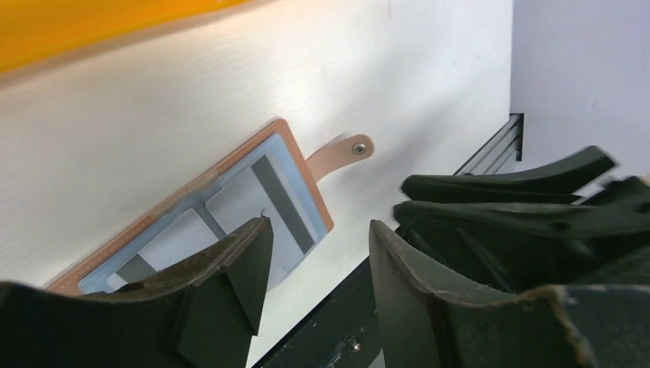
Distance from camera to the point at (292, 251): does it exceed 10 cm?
yes
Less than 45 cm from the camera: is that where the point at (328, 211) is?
yes
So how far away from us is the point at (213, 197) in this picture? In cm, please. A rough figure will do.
The camera is 20 cm from the point at (213, 197).
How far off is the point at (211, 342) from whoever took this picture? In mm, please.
Around 78 mm.
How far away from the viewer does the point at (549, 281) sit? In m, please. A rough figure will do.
It's 0.17 m away.
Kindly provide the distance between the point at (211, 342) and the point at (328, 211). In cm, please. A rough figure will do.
My estimate is 20 cm.
